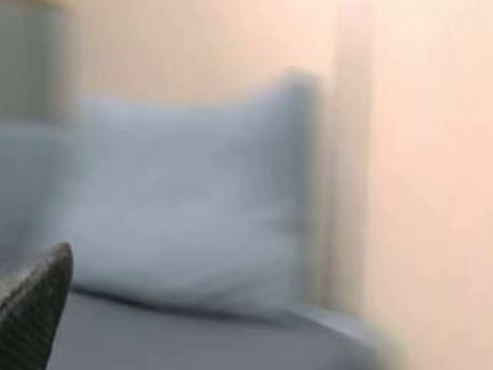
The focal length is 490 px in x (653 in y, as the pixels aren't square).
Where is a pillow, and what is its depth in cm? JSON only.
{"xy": [179, 207], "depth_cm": 102.8}
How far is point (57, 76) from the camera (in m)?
1.789
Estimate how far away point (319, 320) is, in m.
0.992
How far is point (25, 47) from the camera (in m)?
1.763
